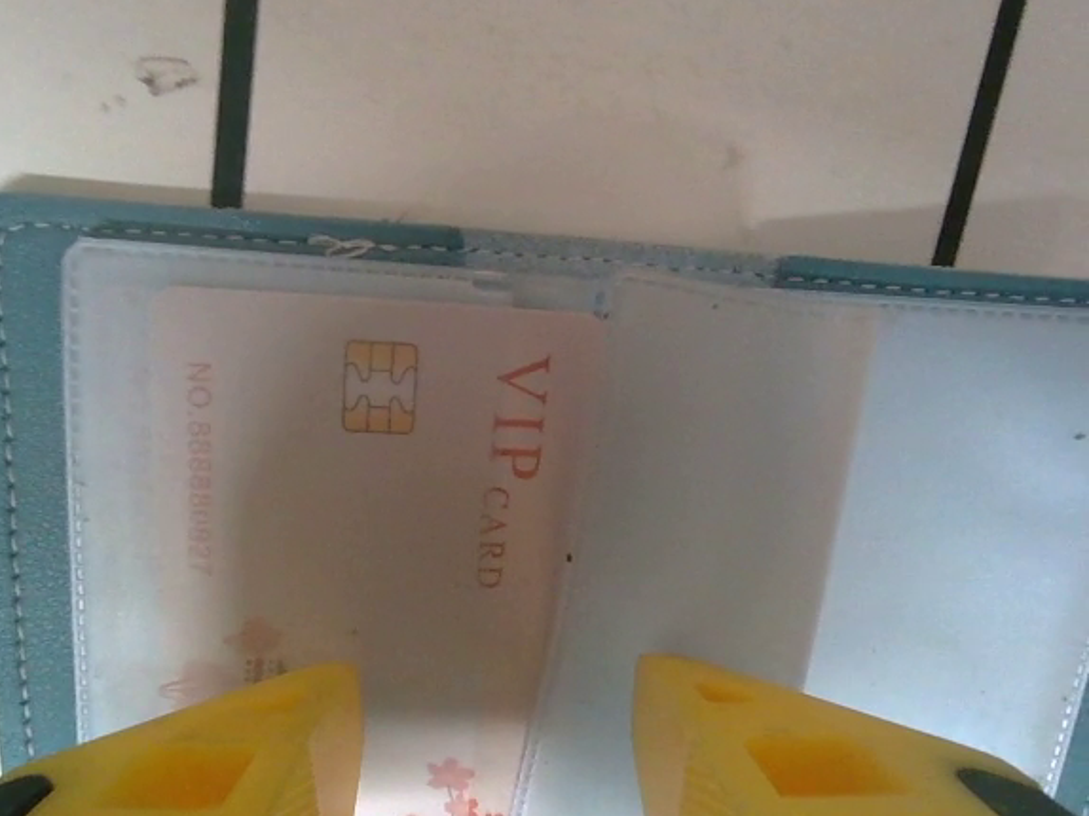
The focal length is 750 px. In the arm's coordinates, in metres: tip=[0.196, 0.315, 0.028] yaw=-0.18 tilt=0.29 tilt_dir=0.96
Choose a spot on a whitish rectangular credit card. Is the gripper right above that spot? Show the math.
Whitish rectangular credit card: at (369, 532)
Spot straight below the gripper: (492, 680)
Offset right in the picture ≈ -0.014 m
Offset up in the picture ≈ 0.021 m
Picture right, in the arm's axes = (cos(yaw), sin(yaw)) = (cos(-0.18), sin(-0.18)) = (0.984, -0.179)
Picture up, in the arm's axes = (-sin(yaw), cos(yaw)) = (0.179, 0.984)
Move = offset right × picture right + offset up × picture up = -0.014 × (0.984, -0.179) + 0.021 × (0.179, 0.984) = (-0.010, 0.023) m
Goal = tip + move = (0.196, 0.315) + (-0.010, 0.023) = (0.186, 0.338) m
Length of the move = √((-0.010)² + 0.023²) = 0.025 m
Lined up (within 0.02 m)? 0.025 ≥ 0.02, so no
